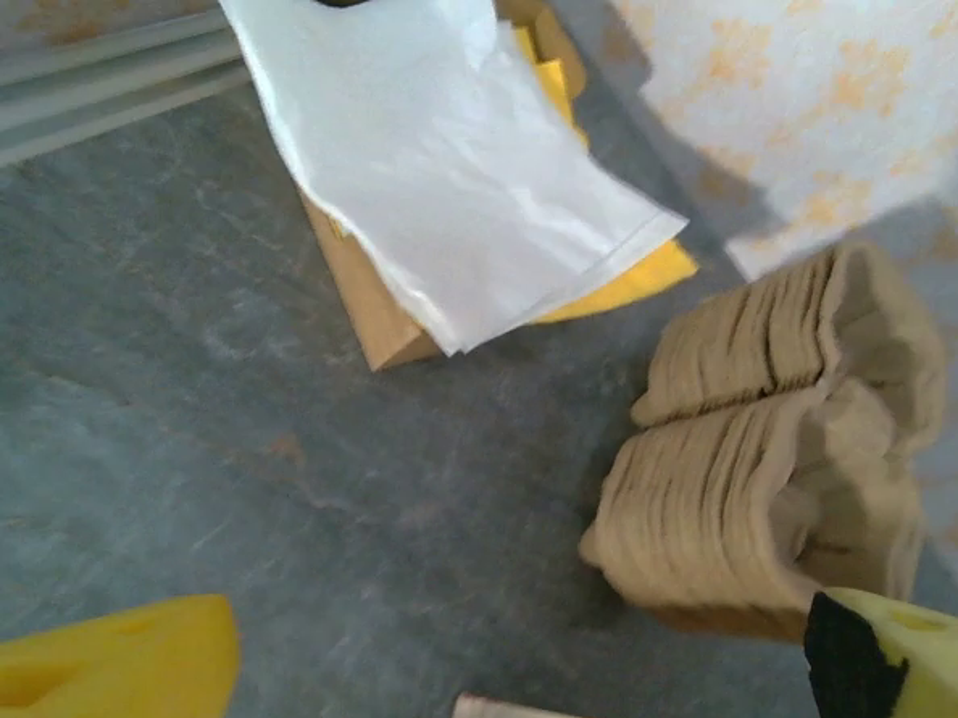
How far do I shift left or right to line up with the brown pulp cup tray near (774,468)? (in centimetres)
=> 11.1cm to the right, approximately.
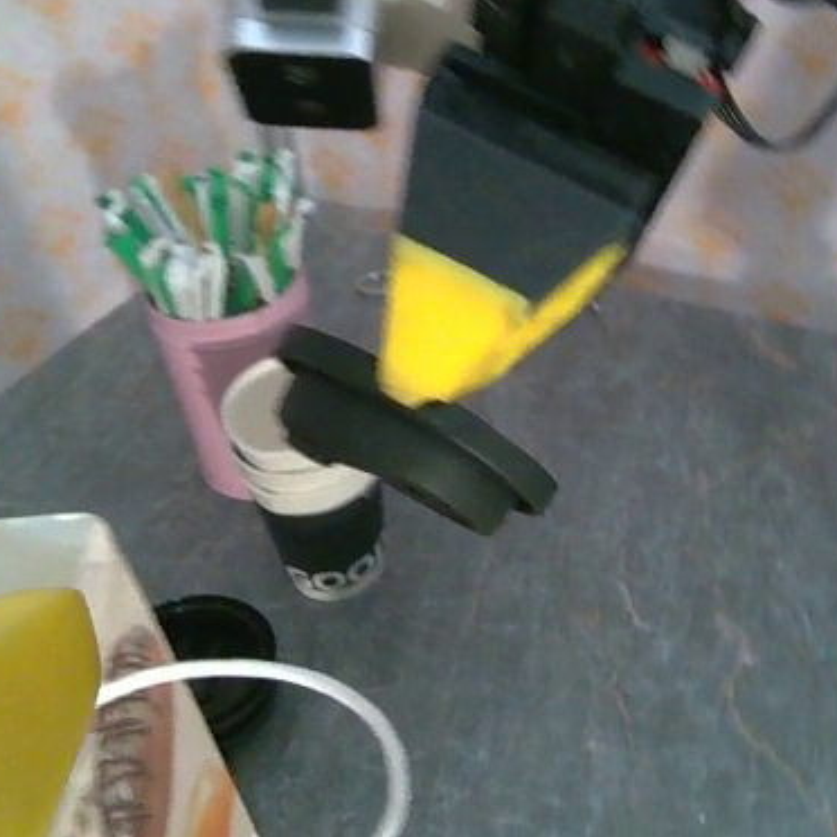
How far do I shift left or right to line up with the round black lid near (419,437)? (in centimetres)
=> 2.2cm to the left, approximately.
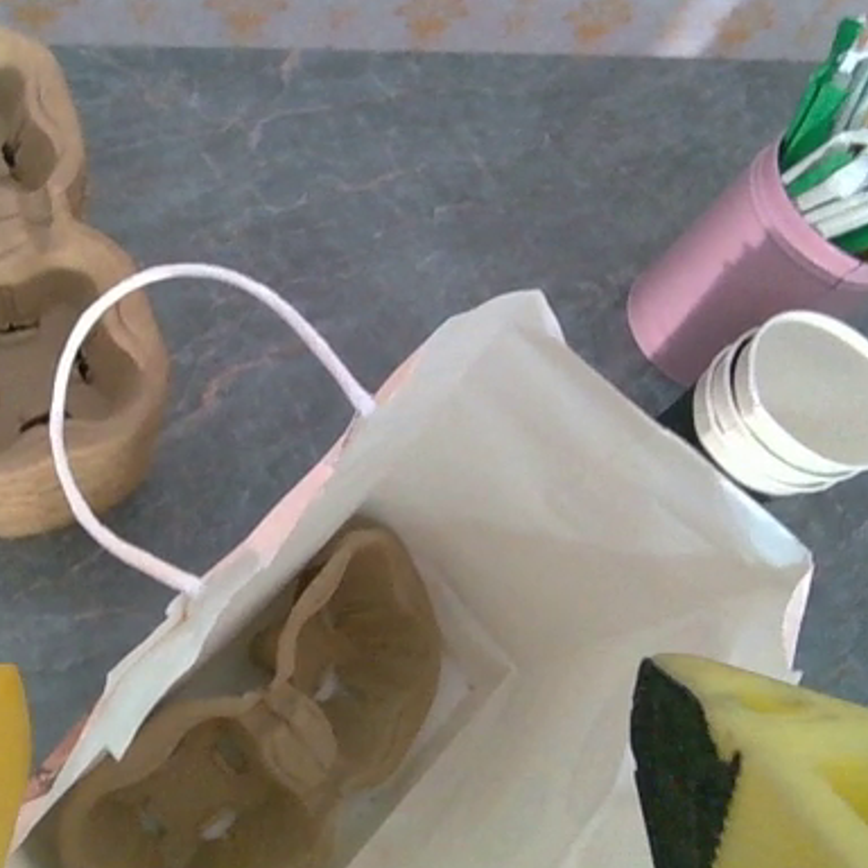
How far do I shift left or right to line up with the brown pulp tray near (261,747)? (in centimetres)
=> 2.7cm to the left, approximately.
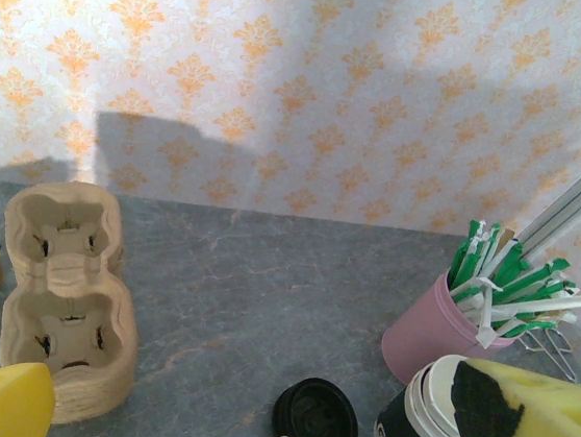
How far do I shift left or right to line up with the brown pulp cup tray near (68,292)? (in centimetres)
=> 16.5cm to the left, approximately.
